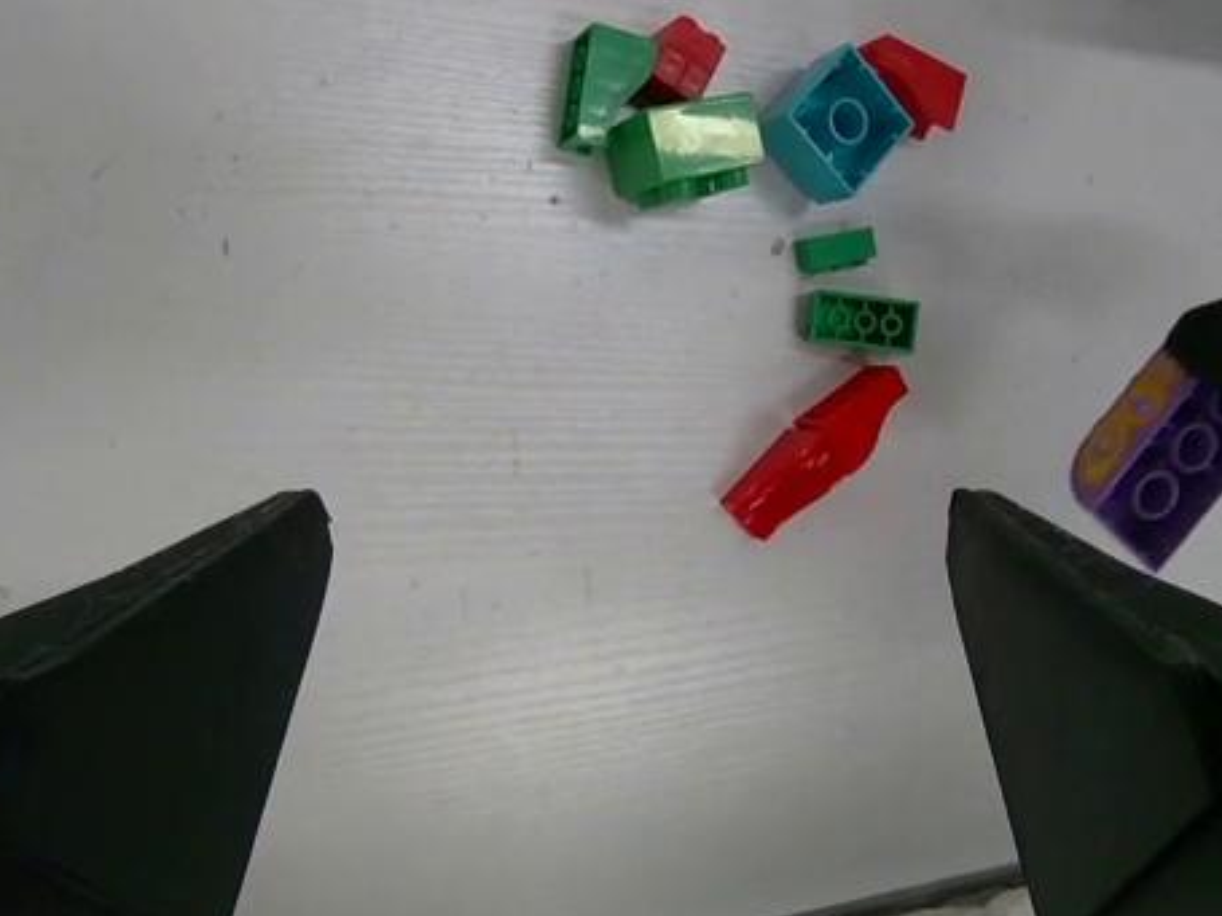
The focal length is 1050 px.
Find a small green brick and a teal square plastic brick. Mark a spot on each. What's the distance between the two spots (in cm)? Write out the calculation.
Small green brick: at (833, 251), depth ≈ 31.7 cm
Teal square plastic brick: at (833, 127), depth ≈ 31.1 cm
Gap across the image ≈ 3.6 cm
Depth gap = 31.7 − 31.1 = 0.6 cm
Straight-line distance = √(gap across the image² + depth gap²) = √(3.6² + 0.6²) = 3.6 cm
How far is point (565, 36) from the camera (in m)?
0.287
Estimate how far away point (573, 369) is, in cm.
29.1
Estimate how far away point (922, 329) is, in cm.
34.0
